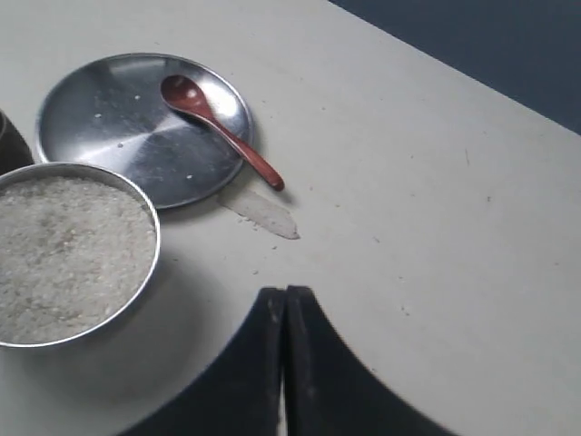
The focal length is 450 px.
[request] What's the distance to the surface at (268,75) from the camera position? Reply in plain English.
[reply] The distance between the lens and the surface at (268,75) is 533 mm.
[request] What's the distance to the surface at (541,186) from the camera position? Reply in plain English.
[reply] The distance between the lens and the surface at (541,186) is 499 mm.
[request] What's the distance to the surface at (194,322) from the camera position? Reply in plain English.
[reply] The distance between the lens and the surface at (194,322) is 353 mm.
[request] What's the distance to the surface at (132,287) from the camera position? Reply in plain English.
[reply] The distance between the lens and the surface at (132,287) is 301 mm.
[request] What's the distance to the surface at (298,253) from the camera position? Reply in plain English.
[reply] The distance between the lens and the surface at (298,253) is 402 mm.
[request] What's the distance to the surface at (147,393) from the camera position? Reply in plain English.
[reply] The distance between the lens and the surface at (147,393) is 319 mm.
